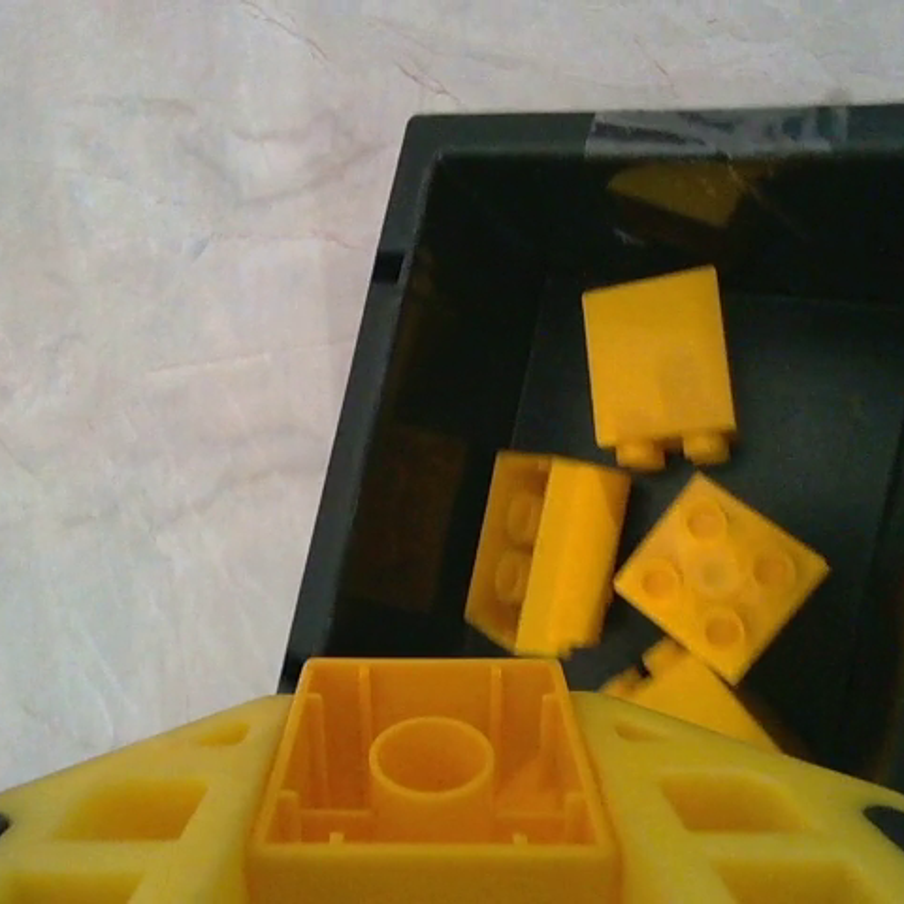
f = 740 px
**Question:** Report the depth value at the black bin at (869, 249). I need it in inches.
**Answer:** About 6in.

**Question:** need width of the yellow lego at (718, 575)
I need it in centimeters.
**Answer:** About 3cm.

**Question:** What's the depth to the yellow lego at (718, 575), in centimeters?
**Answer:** About 16cm.

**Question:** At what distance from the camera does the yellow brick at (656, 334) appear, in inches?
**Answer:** About 7in.

